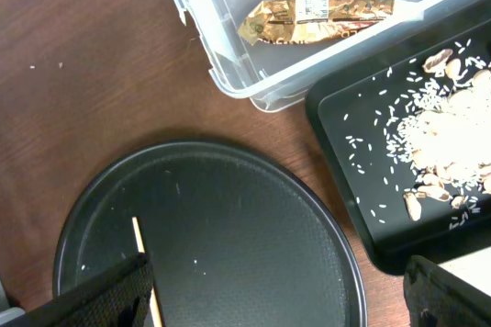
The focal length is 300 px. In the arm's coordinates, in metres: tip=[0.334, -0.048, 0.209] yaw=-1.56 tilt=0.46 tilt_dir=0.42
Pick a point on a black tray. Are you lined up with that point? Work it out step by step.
Black tray: at (249, 252)
Where the gripper would land: (317, 194)
Offset right in the picture ≈ -0.073 m
Offset up in the picture ≈ -0.064 m
Picture right, in the arm's axes = (cos(yaw), sin(yaw)) = (cos(-1.56), sin(-1.56)) = (0.011, -1.000)
Picture up, in the arm's axes = (-sin(yaw), cos(yaw)) = (1.000, 0.011)
Move = offset right × picture right + offset up × picture up = -0.073 × (0.011, -1.000) + (-0.064) × (1.000, 0.011) = (-0.065, 0.072) m
Target = tip + move = (0.334, -0.048) + (-0.065, 0.072) = (0.269, 0.024) m
Length of the move = √((-0.065)² + 0.072²) = 0.097 m
Lined up (within 0.02 m)? 0.097 ≥ 0.02, so no
